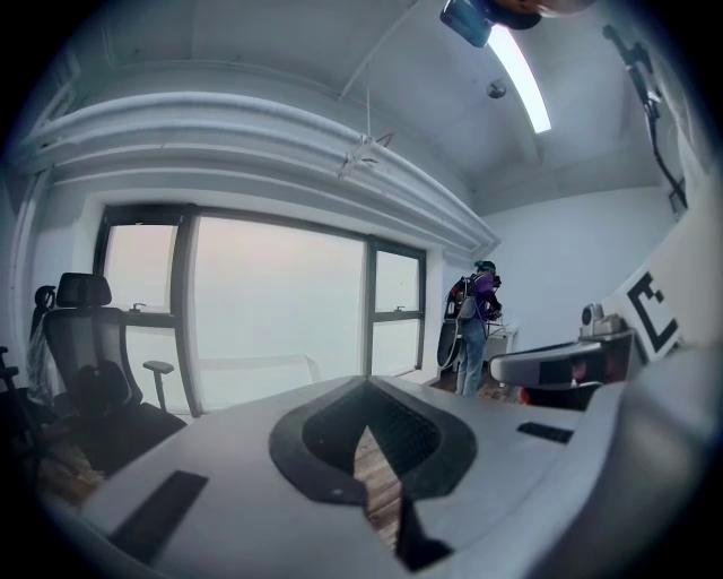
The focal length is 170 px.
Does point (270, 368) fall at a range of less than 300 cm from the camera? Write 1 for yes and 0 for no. 1
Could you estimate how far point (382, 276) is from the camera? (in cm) Approx. 194.8 cm
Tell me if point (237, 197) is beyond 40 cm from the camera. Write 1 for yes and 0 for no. 1
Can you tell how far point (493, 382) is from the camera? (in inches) Approx. 69.6 in
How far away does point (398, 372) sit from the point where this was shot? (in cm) Approx. 212.3 cm
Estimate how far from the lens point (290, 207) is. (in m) Approx. 1.184 m
